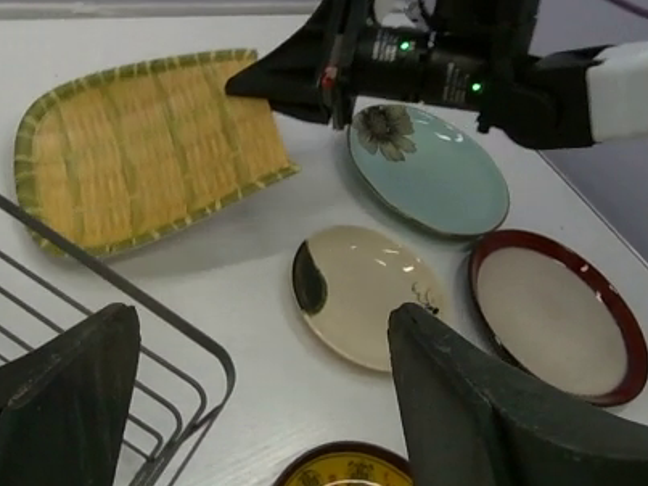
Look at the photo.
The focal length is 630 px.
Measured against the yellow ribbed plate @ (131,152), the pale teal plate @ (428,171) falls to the right in the image.
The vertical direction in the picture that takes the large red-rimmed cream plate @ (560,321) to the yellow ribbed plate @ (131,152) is up.
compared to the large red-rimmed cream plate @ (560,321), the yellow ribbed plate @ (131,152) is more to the left in this shot.
